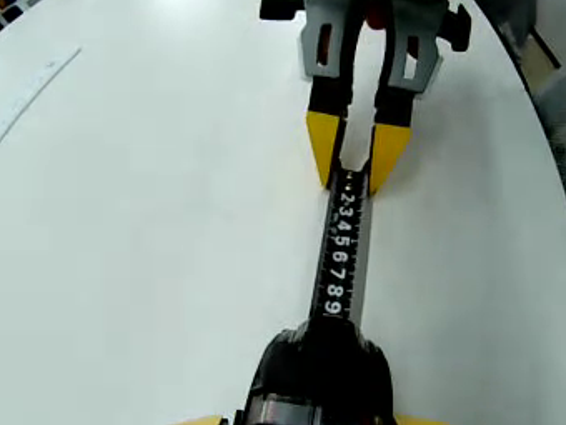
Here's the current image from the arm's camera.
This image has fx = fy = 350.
Input: What is the direct line distance between the spot at [223, 305] and the spot at [165, 410]?
Options: 0.068 meters | 0.008 meters | 0.016 meters | 0.033 meters
Output: 0.068 meters
Input: How far away from the viewer does the spot at [385, 74] sit?
Options: 0.307 meters | 0.192 meters | 0.120 meters
Output: 0.192 meters
Input: Give the depth of the spot at [158, 139] relative to the camera.
Options: 0.096 meters | 0.468 meters | 0.163 meters | 0.276 meters
Output: 0.276 meters
Input: Find the depth of the spot at [223, 305].
Options: 0.191 meters | 0.092 meters
Output: 0.191 meters
